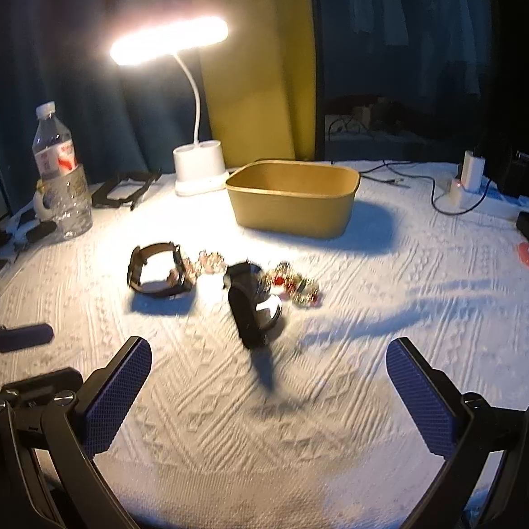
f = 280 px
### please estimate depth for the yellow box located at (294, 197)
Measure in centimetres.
28.6 centimetres

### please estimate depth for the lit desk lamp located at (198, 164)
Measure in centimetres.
47.3 centimetres

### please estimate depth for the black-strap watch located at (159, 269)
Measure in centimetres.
29.4 centimetres

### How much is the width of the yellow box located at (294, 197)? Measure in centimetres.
14.6 centimetres

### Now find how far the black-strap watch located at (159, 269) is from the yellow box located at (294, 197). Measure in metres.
0.169 metres

